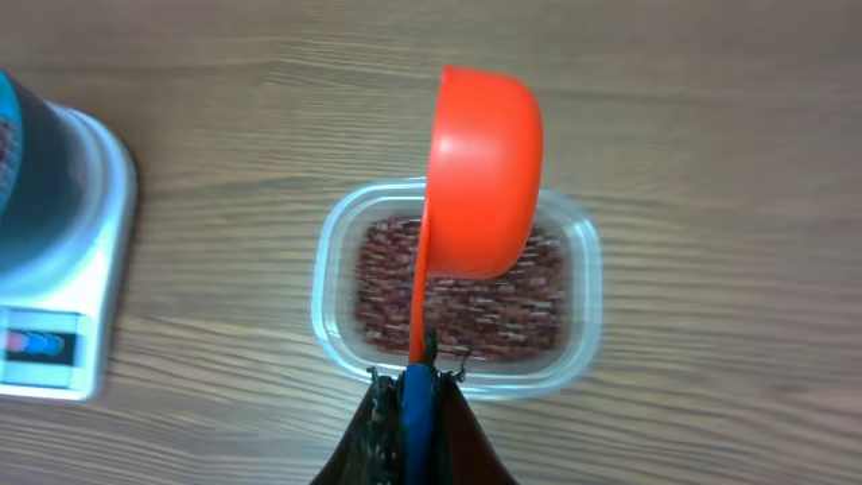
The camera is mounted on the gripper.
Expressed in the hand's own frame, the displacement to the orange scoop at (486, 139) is 17 millimetres to the right, 46 millimetres up and 53 millimetres forward.
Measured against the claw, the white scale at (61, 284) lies left.
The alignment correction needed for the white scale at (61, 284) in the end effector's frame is 273 millimetres to the left and 92 millimetres down.
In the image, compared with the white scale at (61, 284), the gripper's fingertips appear lower.
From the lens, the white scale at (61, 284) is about 321 millimetres away.
